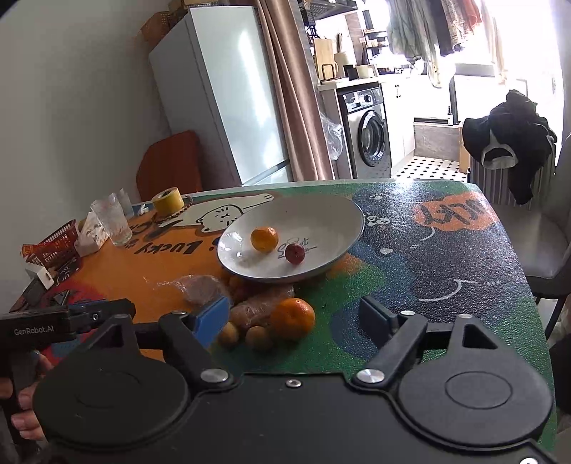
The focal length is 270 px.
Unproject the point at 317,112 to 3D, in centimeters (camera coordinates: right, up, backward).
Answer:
(13.5, 64.8, -129.4)

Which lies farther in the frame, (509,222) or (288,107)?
(288,107)

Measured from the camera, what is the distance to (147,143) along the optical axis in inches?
49.56

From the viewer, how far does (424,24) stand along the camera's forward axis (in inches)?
50.42

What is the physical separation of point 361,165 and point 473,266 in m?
1.646

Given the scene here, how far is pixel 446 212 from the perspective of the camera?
1.201 feet

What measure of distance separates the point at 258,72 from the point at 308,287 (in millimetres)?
1139

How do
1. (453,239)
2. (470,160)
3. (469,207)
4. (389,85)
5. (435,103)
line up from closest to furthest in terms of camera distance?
(453,239) → (469,207) → (470,160) → (389,85) → (435,103)

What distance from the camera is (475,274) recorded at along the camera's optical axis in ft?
0.829

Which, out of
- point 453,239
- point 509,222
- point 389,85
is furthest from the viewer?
point 389,85

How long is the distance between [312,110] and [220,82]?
51.9cm

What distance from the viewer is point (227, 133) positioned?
1.049 meters

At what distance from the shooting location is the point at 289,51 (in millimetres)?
1087

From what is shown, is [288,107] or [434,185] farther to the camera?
[288,107]

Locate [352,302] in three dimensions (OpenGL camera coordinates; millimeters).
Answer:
(65, -72, -275)

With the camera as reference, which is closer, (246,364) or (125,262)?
(246,364)

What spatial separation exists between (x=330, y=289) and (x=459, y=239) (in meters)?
0.191

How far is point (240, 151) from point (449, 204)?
94.0cm

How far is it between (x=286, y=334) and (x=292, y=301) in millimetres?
33

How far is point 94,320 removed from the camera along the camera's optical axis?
14.0cm

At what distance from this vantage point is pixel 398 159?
2253 mm

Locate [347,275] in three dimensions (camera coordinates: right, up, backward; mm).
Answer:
(67, -48, -312)

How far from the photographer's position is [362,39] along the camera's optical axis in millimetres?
2176
